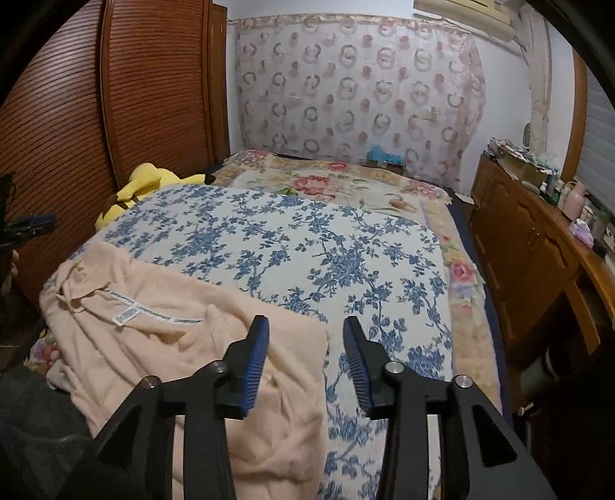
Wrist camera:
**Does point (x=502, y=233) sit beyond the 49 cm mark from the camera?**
yes

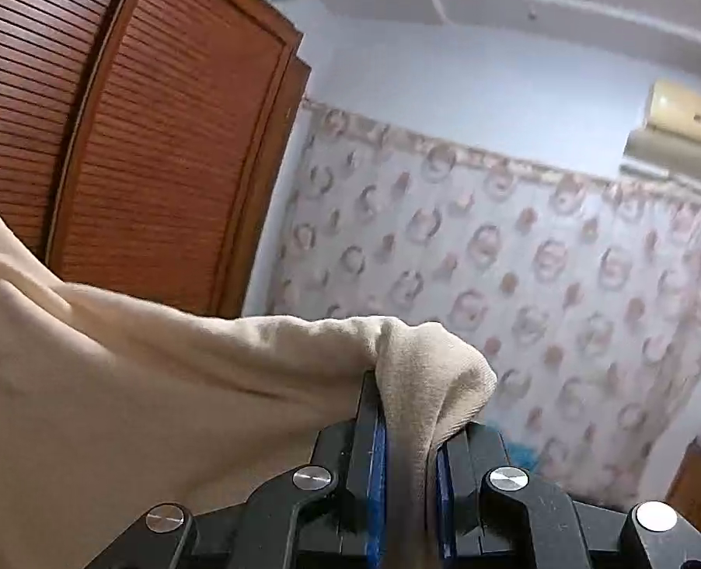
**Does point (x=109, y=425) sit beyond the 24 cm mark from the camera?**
no

